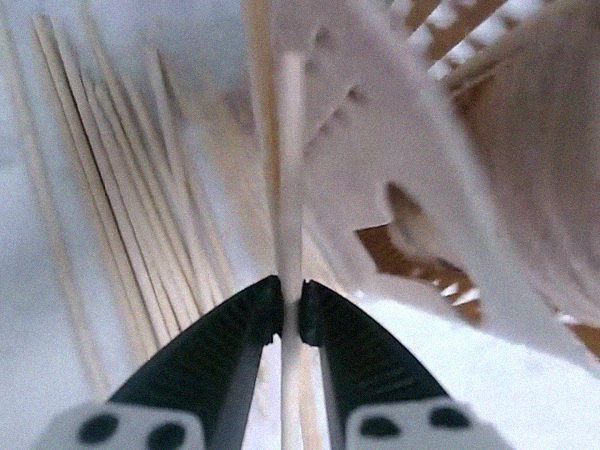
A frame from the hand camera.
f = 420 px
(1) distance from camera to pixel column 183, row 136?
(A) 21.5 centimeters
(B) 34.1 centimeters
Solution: (A)
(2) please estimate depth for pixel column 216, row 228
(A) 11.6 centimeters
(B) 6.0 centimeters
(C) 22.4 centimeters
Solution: (C)
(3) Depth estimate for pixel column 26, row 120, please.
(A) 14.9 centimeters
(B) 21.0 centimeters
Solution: (B)
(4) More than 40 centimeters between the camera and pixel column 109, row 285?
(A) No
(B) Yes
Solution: (A)
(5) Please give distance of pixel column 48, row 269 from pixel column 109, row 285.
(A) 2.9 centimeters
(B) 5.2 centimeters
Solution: (A)
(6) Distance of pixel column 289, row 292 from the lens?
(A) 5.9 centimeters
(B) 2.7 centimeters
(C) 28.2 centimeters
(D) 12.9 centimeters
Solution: (D)
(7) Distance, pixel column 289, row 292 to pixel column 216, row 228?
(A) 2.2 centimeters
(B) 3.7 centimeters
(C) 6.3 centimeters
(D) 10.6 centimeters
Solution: (D)
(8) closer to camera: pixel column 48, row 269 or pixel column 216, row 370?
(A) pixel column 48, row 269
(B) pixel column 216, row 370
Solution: (B)
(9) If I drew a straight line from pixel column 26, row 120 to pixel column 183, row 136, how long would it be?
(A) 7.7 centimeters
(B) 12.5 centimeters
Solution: (A)
